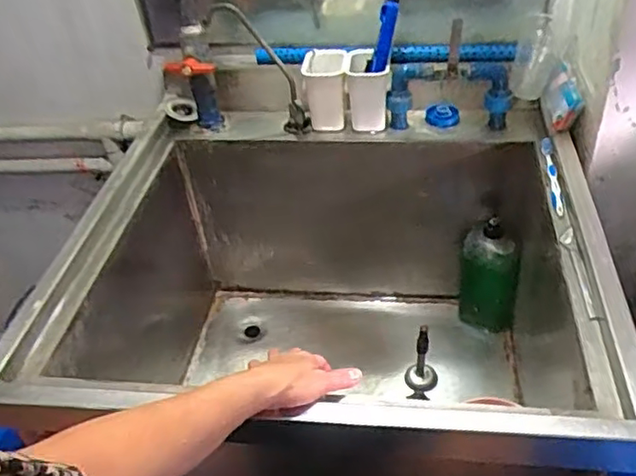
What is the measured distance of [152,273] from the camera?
4.422ft

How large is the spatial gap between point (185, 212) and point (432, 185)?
1.684 ft

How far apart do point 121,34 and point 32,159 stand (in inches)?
16.79

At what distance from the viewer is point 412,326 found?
1.281 m

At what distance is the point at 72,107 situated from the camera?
142.4 cm

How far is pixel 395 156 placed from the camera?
1.107 metres

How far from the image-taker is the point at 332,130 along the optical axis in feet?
3.644

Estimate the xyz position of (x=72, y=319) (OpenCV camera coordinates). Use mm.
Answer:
(-322, 107, 817)

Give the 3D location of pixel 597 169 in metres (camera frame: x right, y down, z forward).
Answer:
(0.447, -0.110, 0.979)

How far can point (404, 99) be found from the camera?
1.068m

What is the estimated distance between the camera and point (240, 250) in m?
1.359

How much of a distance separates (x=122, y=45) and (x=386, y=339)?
839mm

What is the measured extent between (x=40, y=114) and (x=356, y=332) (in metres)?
0.876

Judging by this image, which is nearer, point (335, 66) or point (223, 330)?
point (335, 66)

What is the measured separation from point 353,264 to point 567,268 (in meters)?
0.599

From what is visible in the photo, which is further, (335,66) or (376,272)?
(376,272)

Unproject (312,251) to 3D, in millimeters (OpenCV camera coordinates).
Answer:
(-11, 29, 1349)

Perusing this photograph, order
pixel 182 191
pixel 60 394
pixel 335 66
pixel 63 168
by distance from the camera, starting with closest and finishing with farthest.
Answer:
pixel 60 394 < pixel 335 66 < pixel 182 191 < pixel 63 168

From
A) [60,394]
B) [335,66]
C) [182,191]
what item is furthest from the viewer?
[182,191]

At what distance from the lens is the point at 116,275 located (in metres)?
1.315

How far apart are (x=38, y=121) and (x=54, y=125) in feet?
0.131

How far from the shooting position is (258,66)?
1197mm

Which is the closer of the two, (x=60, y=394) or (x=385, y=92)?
(x=60, y=394)
